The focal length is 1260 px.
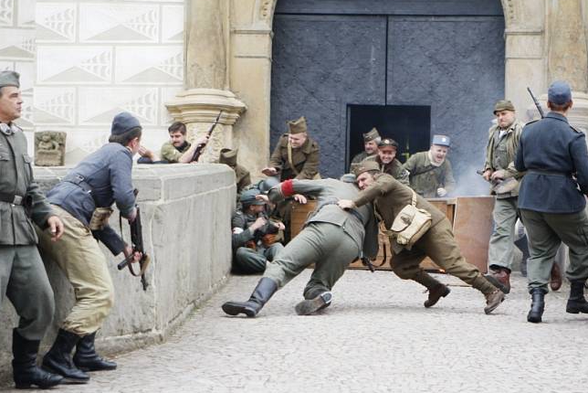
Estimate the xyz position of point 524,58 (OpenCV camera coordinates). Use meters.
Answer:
(2.70, -1.62, 14.76)

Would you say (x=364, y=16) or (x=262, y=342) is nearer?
(x=262, y=342)

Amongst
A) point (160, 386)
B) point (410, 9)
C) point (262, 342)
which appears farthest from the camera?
point (410, 9)

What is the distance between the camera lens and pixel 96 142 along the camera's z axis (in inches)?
573

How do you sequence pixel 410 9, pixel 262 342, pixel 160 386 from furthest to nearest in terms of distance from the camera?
1. pixel 410 9
2. pixel 262 342
3. pixel 160 386

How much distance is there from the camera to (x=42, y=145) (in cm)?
1434

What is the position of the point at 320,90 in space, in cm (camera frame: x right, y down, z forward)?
(33, -131, 1555)

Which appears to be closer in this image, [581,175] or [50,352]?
[50,352]

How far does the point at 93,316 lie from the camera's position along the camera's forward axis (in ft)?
22.6

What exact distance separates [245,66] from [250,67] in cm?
7

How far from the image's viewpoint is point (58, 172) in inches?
296

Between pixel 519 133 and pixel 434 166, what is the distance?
6.74ft

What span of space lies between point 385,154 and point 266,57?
2.68 m

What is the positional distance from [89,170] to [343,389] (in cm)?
190

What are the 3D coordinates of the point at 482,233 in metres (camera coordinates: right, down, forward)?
(1.92, 0.38, 12.83)

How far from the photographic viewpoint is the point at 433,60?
15.5 metres

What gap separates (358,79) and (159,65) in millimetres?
2528

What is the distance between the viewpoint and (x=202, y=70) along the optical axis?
574 inches

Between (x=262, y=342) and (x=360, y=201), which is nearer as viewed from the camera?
(x=262, y=342)

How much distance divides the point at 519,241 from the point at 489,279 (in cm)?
306

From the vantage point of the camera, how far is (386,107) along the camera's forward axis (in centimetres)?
1601

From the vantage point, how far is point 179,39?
1468cm

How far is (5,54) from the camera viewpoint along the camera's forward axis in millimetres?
16307
